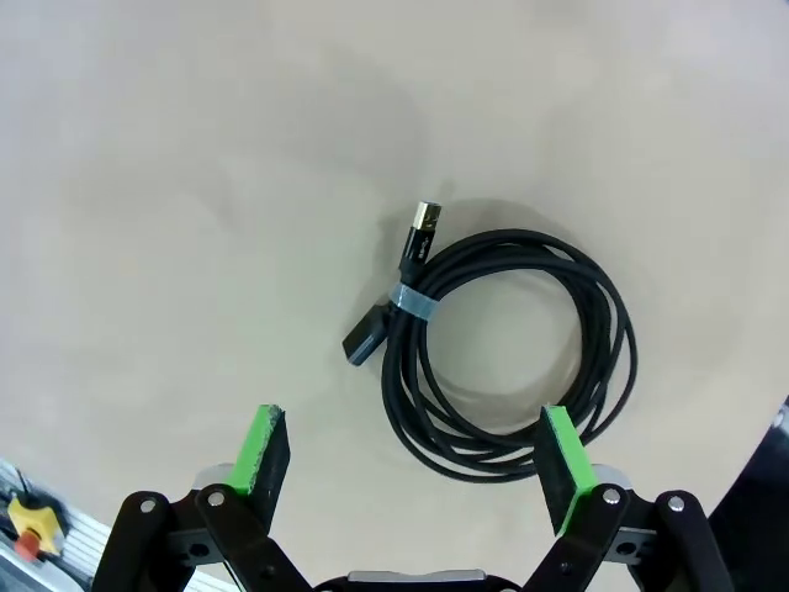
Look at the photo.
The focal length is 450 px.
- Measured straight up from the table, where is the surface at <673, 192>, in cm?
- 0.0 cm
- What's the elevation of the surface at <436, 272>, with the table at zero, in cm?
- 2.1 cm
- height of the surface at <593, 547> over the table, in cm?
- 17.0 cm
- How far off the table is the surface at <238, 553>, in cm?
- 17.1 cm
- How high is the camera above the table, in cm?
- 22.9 cm
